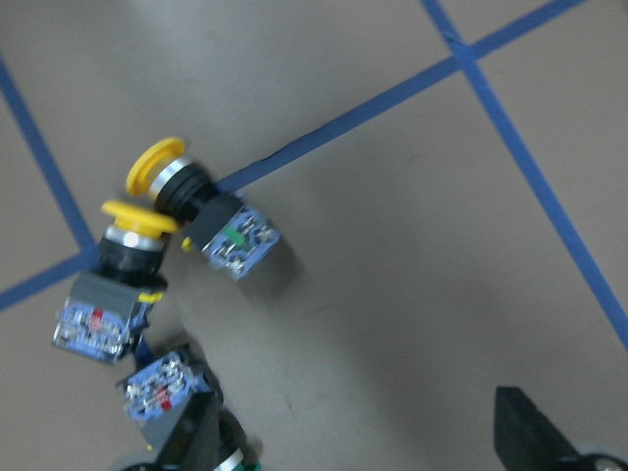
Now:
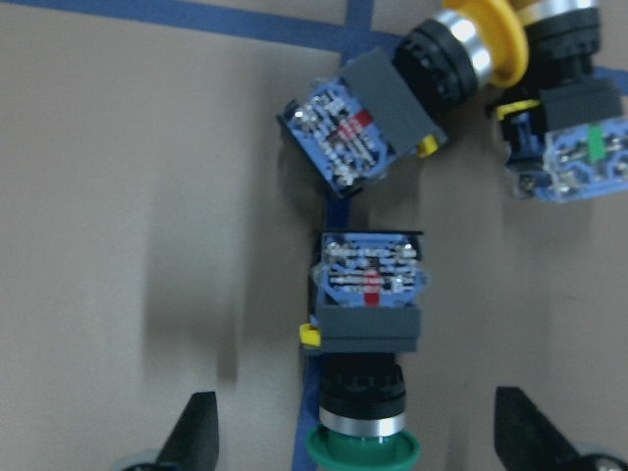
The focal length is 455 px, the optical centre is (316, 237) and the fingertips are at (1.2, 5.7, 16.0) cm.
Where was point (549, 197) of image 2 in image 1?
[238, 276]
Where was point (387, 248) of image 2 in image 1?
[156, 372]
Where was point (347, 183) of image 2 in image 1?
[113, 351]
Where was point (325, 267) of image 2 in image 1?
[128, 406]
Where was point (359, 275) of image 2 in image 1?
[150, 397]
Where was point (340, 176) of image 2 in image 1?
[106, 351]
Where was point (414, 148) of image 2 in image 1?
[141, 305]
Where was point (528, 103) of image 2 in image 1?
[186, 238]
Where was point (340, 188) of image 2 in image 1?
[111, 357]
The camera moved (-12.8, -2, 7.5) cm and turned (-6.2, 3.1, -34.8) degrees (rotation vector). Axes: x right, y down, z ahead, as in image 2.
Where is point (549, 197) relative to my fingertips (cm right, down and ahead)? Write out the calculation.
Match in image 1: (238, 276)
Lens distortion: small
With the camera's turn undone = (238, 276) rotated by (6.2, -3.1, 34.8) degrees = (220, 170)
Shift in x = 220 − 549 = -329 px
Pixels from centre = 220 − 316 = -96 px
Depth = (focal length × move right − pixels from centre × move ahead) ÷ shift = (455 × (-12.8) − (-96) × 7.5) ÷ (-329) = (-5824 − (-720)) ÷ (-329) = -5104 ÷ (-329) = 15.5 cm
Right of the camera = (x − centre x) × depth ÷ focal length = (549 − 316) × 15.5 ÷ 455 = 7.9 cm
Down from the camera = (y − centre y) × depth ÷ focal length = (197 − 237) × 15.5 ÷ 455 = -1.4 cm
Offset = (right, down, depth) − fingertips = (7.9, -1.4, 15.5) − (1.2, 5.7, 16.0) = (6.7, -7.1, -0.5) cm
Between the fingers? no
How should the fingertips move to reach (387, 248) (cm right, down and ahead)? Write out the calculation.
Match in image 1: (156, 372)
Lens distortion: small
With the camera's turn undone = (156, 372) rotated by (6.2, -3.1, 34.8) degrees = (97, 203)
Shift in x = 97 − 387 = -290 px
Pixels from centre = 97 − 316 = -219 px
Depth = (focal length × move right − pixels from centre × move ahead) ÷ shift = (455 × (-12.8) − (-219) × 7.5) ÷ (-290) = (-5824 − (-1642.5)) ÷ (-290) = -4181.5 ÷ (-290) = 14.4 cm
Right of the camera = (x − centre x) × depth ÷ focal length = (387 − 316) × 14.4 ÷ 455 = 2.2 cm
Down from the camera = (y − centre y) × depth ÷ focal length = (248 − 237) × 14.4 ÷ 455 = 0.3 cm
Offset = (right, down, depth) − fingertips = (2.2, 0.3, 14.4) − (1.2, 5.7, 16.0) = (1.0, -5.4, -1.6) cm
Between the fingers? no
